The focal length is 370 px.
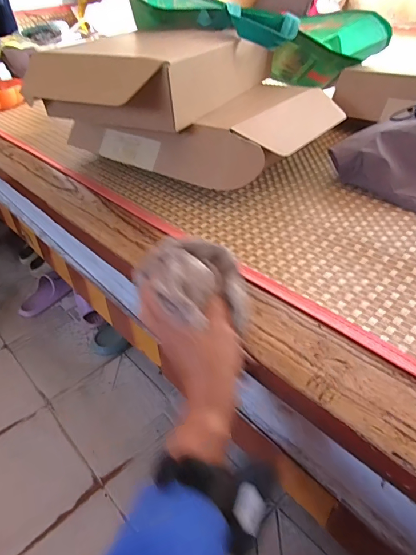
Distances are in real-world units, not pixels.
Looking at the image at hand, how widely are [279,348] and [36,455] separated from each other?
2.733 feet

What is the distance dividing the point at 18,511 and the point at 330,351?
0.84 metres

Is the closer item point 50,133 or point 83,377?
point 50,133

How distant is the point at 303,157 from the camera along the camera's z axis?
653 mm

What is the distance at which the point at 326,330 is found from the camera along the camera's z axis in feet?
1.14

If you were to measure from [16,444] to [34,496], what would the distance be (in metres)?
0.15

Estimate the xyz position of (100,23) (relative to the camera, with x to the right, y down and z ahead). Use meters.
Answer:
(-0.386, -0.915, 1.350)

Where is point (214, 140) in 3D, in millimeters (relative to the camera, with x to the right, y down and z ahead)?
(9, -194, 531)

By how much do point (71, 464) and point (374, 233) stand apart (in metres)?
0.84

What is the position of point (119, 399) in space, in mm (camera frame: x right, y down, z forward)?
(-241, 331, 1015)

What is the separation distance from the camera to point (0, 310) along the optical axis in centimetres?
131.6

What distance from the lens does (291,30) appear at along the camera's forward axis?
65.8 centimetres

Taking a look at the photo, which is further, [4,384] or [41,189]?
[4,384]

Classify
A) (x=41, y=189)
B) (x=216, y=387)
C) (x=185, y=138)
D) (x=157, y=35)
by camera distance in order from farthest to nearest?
(x=157, y=35), (x=41, y=189), (x=185, y=138), (x=216, y=387)

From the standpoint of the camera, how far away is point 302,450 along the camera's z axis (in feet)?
1.40

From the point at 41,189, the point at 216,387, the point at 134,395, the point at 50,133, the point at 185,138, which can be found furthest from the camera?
the point at 134,395

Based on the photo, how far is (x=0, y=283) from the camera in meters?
1.42

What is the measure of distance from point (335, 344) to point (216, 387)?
0.11m

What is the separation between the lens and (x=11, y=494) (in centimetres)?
83.9

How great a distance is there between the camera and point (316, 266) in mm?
428

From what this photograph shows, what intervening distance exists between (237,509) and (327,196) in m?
0.42

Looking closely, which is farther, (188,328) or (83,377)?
(83,377)

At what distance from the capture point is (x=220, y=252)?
384 mm
